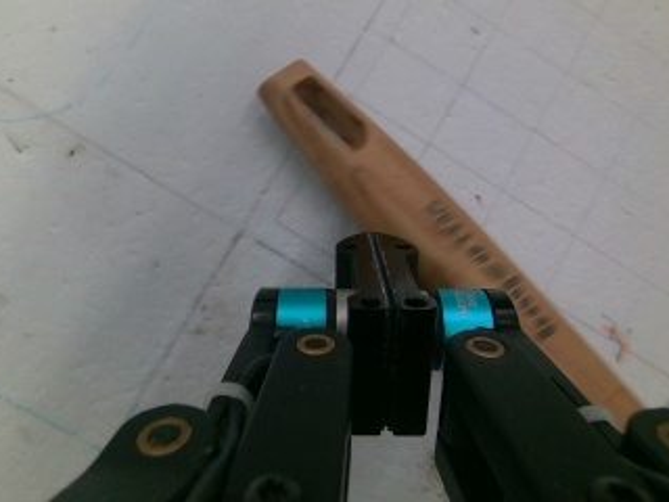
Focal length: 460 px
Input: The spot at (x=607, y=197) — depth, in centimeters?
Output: around 12.7cm
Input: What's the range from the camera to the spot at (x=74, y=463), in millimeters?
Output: around 110mm
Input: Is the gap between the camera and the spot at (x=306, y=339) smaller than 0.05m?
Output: no
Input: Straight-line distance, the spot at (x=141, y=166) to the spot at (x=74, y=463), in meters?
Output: around 0.076m
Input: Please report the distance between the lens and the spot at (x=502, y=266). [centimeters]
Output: around 9.4cm
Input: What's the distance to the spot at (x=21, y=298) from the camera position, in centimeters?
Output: around 11.2cm
